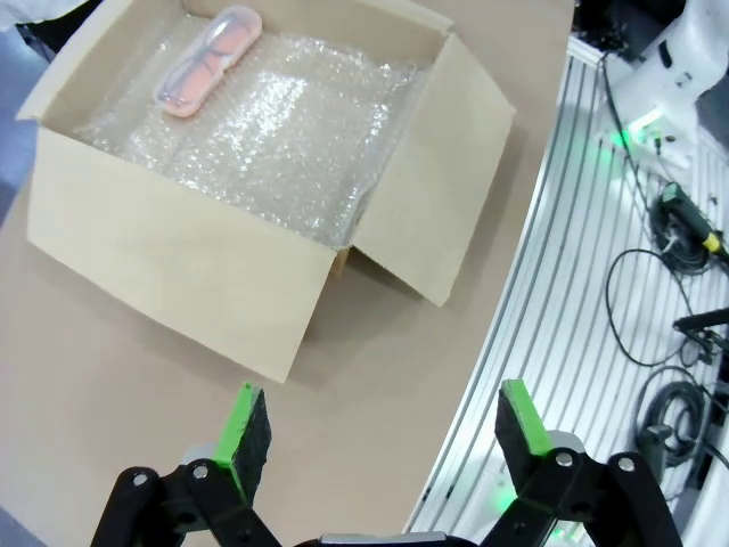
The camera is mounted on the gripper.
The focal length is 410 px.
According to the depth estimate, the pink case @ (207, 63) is 0.40 m from the camera.
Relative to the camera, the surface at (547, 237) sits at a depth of 0.59 m.
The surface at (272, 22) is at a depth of 0.42 m.
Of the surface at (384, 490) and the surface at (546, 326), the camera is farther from the surface at (546, 326).
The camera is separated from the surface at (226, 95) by 0.42 m.
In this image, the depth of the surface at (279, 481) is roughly 0.37 m.
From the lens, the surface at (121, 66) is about 0.39 m away.
